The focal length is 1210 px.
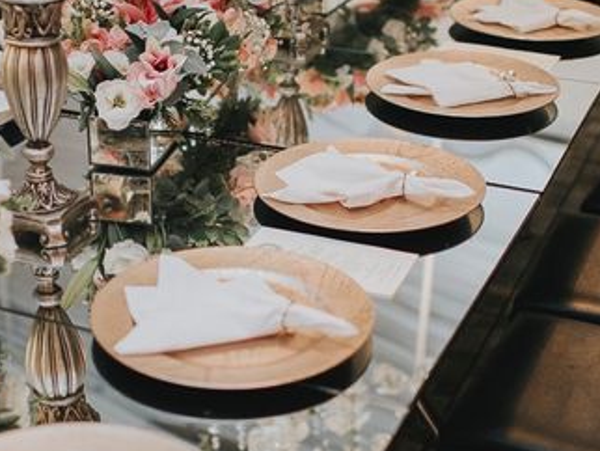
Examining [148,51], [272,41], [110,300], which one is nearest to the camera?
[110,300]

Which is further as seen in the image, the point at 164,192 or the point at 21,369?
the point at 164,192

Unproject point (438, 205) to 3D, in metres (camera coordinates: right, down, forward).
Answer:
(0.17, -0.02, 1.52)

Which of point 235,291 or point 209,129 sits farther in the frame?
point 209,129

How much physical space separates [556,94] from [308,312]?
2.84ft

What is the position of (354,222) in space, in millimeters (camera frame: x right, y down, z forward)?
(66, -4, 1475)

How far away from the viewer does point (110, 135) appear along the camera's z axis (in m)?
1.63

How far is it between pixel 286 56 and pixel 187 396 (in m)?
1.08

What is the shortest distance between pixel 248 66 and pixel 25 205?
0.45m

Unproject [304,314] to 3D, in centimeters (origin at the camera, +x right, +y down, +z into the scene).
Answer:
(0, 9, 119)

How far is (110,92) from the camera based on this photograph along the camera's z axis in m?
1.52

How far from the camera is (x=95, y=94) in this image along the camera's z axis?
1.55 m

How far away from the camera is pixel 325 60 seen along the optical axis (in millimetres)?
2127

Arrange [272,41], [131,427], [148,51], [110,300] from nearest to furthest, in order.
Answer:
1. [131,427]
2. [110,300]
3. [148,51]
4. [272,41]

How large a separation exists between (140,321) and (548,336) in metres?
0.74

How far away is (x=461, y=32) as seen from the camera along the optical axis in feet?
7.42

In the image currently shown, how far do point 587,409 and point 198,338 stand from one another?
0.64 metres

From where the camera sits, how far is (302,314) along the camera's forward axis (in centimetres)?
118

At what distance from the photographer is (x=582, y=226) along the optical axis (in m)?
2.10

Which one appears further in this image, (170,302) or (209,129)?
(209,129)

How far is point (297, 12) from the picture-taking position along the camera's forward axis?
7.14 ft

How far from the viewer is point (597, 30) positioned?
223cm

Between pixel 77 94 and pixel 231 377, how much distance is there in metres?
0.58
